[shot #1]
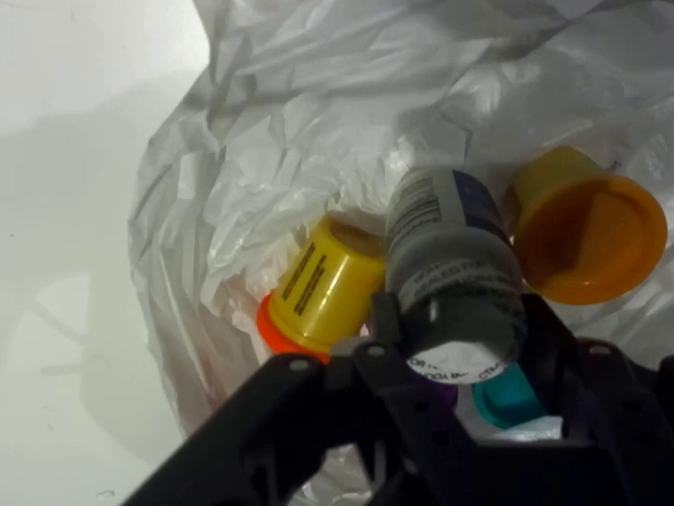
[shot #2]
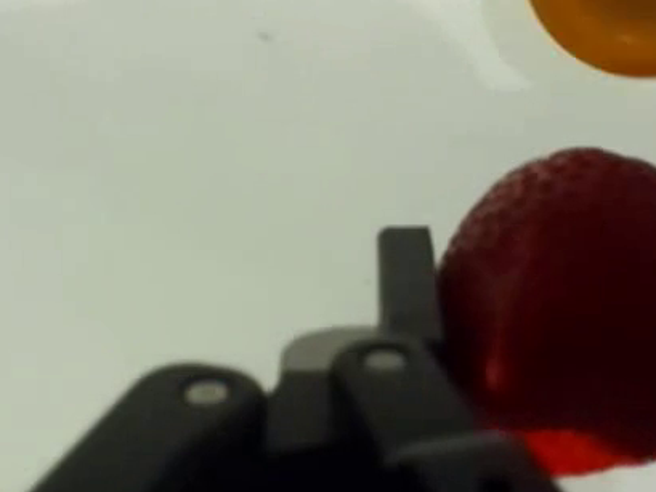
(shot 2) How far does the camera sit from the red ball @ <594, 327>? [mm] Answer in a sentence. I'd estimate 143 mm.
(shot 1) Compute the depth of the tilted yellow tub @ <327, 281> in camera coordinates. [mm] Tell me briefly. Around 214 mm.
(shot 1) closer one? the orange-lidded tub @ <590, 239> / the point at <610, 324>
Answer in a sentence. I'd say the orange-lidded tub @ <590, 239>.
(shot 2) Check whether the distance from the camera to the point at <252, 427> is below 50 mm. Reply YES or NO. NO
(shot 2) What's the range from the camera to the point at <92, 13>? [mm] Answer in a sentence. The point at <92, 13> sits about 312 mm away.
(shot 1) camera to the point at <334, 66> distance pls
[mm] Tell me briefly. Close to 164 mm.
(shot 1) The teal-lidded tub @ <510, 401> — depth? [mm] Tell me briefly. Around 220 mm.
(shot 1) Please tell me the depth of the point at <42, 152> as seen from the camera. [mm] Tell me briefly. Looks like 240 mm.
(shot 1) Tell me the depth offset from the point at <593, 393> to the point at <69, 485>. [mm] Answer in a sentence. The point at <69, 485> is farther by 276 mm.
